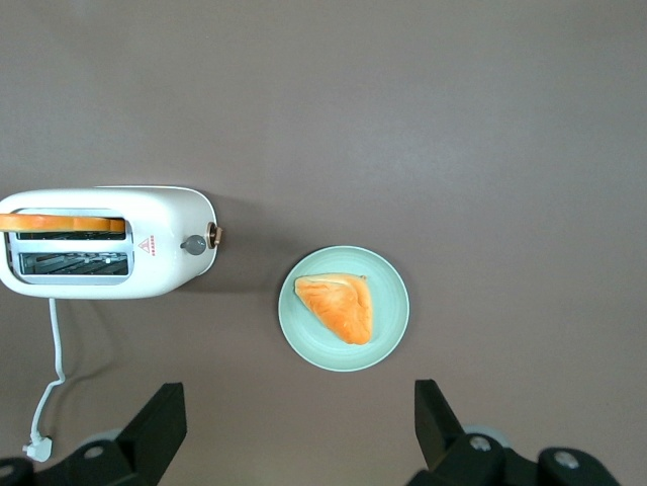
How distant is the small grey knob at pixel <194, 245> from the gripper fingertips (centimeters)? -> 34.2 cm
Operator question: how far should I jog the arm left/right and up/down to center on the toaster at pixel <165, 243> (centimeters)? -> Left: 17.8 cm, up: 1.6 cm
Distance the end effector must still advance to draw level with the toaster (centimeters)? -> 29.4 cm
